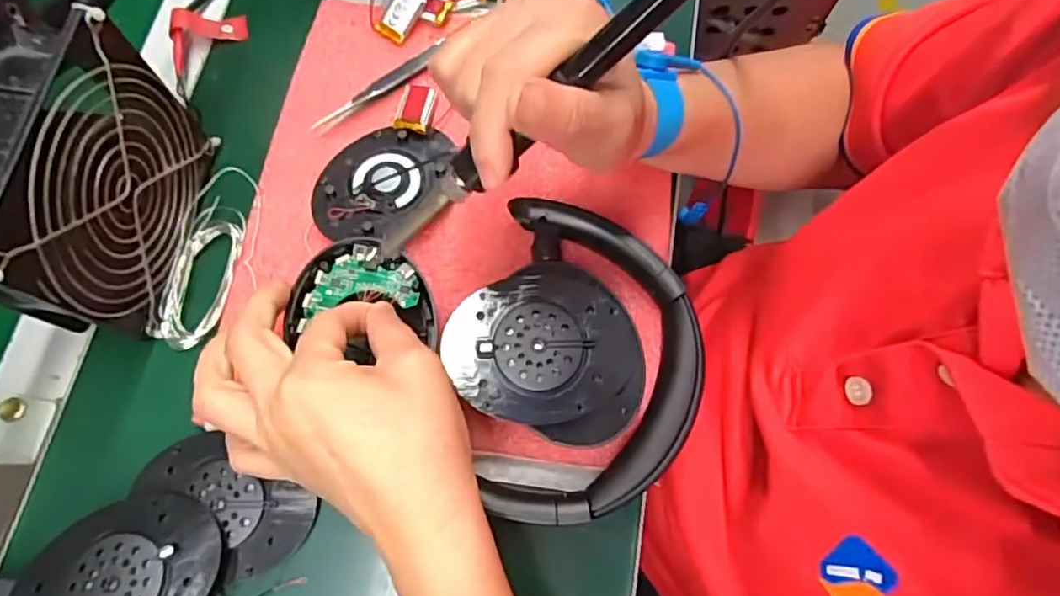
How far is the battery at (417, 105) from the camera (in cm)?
36.4
